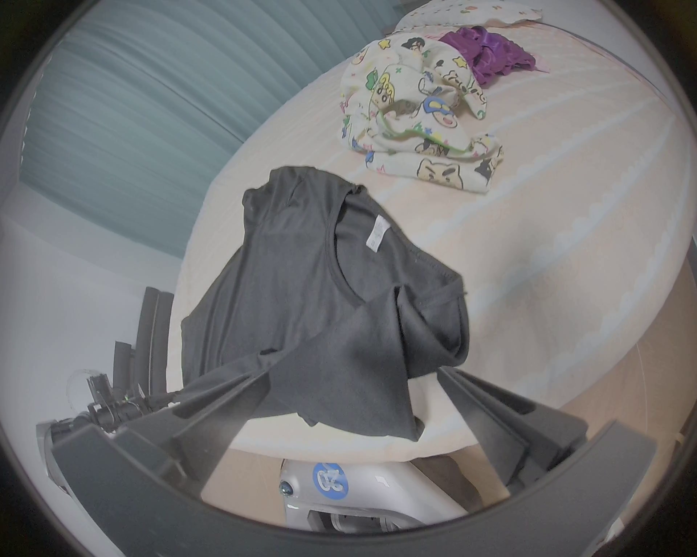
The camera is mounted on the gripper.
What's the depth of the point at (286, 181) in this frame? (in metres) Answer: Roughly 0.320 metres.
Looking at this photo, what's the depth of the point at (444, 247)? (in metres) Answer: Roughly 0.158 metres.
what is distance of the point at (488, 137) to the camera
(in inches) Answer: Roughly 5.1 inches.
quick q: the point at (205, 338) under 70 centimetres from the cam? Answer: Yes.
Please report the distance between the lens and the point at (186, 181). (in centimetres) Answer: Roughly 124.7 centimetres.
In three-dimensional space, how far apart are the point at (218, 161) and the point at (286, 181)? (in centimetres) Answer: Roughly 154.2 centimetres.
